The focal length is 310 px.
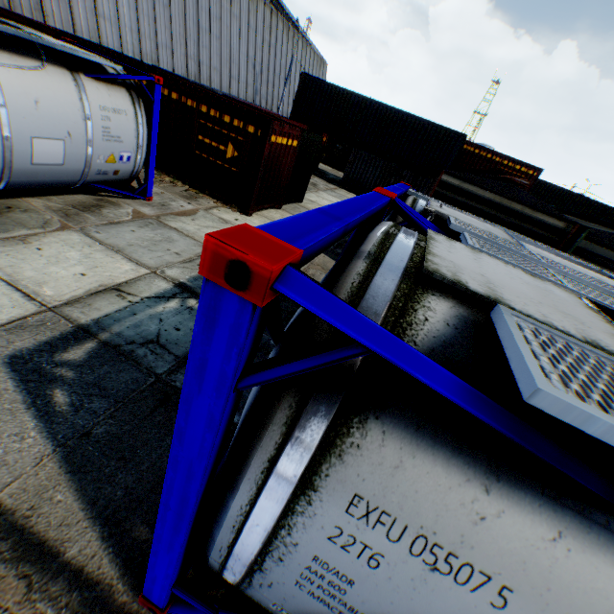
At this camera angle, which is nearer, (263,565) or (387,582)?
(387,582)

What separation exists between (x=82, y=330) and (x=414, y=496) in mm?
4684

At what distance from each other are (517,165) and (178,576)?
27416 millimetres

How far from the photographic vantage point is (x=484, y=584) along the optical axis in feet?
3.84

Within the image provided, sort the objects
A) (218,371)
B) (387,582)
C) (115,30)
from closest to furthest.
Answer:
(218,371) → (387,582) → (115,30)

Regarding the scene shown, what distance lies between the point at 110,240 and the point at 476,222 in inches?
271

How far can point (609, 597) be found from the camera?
3.58 ft

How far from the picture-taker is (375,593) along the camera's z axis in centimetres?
131

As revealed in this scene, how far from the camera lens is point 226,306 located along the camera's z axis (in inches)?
37.3

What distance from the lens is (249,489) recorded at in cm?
139

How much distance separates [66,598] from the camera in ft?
7.31

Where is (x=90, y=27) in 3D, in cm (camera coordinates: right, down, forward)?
(-1196, -1546, 1697)

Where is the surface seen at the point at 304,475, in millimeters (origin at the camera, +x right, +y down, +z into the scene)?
(-10, 713, 1300)

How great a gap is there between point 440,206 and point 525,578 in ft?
14.0

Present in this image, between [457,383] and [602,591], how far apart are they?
3.13 ft

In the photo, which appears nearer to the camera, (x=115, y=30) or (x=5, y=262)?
(x=5, y=262)

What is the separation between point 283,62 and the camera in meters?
35.8

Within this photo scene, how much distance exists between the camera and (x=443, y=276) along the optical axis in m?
1.53

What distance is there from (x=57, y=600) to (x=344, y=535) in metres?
2.44

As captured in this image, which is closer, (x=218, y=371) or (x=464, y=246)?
(x=218, y=371)

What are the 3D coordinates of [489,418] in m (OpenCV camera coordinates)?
(0.60, 0.37, 1.01)

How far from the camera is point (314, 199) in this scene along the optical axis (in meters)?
17.0

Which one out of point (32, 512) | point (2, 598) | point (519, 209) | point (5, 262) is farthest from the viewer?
point (519, 209)
